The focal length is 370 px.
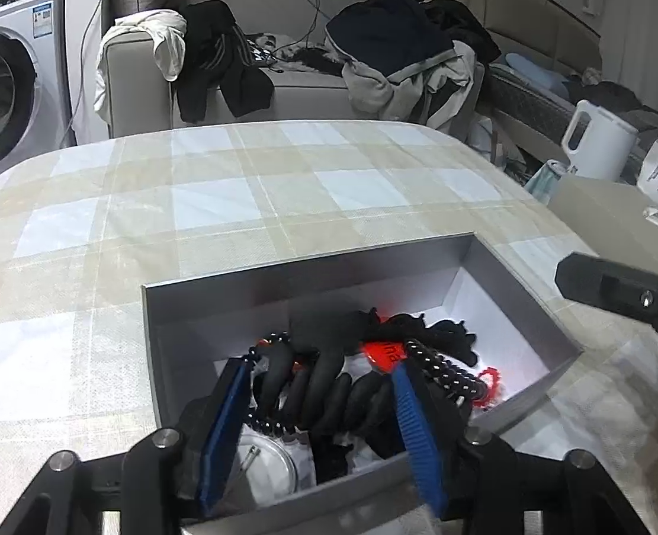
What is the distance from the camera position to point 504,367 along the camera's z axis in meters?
0.193

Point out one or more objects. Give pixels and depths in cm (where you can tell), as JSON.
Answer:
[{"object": "black bead bracelet", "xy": [446, 368]}, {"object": "white kettle", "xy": [597, 143], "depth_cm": 71.0}, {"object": "grey open box", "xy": [298, 282], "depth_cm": 17.4}]

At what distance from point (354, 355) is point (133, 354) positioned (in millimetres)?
127

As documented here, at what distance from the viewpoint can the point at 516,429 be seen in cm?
17.9

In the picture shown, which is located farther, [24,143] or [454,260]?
[24,143]

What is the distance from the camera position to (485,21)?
66.29 inches

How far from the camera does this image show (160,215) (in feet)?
0.924

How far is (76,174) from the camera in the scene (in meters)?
0.321

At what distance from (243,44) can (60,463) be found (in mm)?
1334

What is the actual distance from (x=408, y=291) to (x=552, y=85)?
2.133m

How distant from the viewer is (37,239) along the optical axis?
9.34 inches

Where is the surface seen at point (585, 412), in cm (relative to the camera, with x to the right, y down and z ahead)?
(17.7, 9.8, 19.0)

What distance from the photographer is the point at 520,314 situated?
0.592 ft

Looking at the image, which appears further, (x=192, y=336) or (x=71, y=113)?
(x=71, y=113)

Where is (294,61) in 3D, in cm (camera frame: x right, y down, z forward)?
(-12.0, -74.7, 116.9)

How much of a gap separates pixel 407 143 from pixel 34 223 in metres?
0.467

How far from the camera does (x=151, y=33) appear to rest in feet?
2.433

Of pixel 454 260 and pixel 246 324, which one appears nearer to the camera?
pixel 246 324
